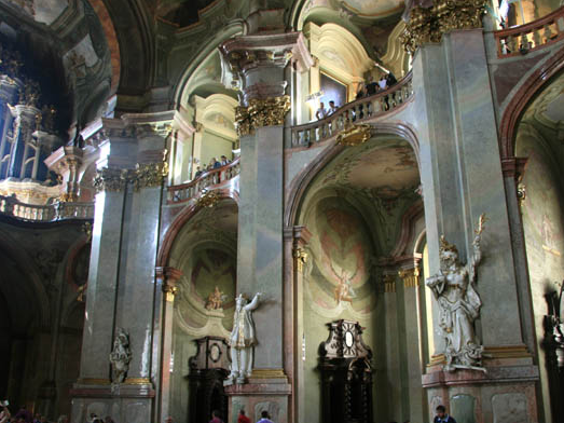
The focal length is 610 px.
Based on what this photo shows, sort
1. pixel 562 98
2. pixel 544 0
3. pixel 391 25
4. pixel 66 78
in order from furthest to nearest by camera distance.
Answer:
pixel 66 78
pixel 391 25
pixel 544 0
pixel 562 98

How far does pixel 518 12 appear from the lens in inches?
602

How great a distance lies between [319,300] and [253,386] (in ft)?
11.0

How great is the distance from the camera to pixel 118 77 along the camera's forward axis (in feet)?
67.0

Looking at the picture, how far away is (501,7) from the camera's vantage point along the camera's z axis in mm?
14409

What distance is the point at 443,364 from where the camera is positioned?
9.94 meters

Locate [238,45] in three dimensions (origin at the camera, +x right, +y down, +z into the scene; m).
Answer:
(-1.12, -4.35, 16.14)

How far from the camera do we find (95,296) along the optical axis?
58.9 feet

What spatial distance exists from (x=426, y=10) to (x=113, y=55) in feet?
39.5

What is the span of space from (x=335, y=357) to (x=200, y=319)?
5498mm

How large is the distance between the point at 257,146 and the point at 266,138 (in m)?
0.31

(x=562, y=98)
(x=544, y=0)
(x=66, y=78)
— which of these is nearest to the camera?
(x=562, y=98)

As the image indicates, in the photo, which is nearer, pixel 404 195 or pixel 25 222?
pixel 404 195

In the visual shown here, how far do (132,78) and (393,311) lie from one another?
11346 mm

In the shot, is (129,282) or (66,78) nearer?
(129,282)

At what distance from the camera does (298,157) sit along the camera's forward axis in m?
15.0

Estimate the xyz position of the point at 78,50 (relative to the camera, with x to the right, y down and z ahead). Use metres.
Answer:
(-7.77, -6.16, 23.81)

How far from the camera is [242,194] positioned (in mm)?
15383

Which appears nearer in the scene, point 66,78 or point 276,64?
point 276,64

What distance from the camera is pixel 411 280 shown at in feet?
55.2

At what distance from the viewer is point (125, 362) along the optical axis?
17042 millimetres

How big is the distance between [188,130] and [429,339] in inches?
401

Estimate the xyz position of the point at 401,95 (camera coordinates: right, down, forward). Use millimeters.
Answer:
(2623, -2537, 13199)
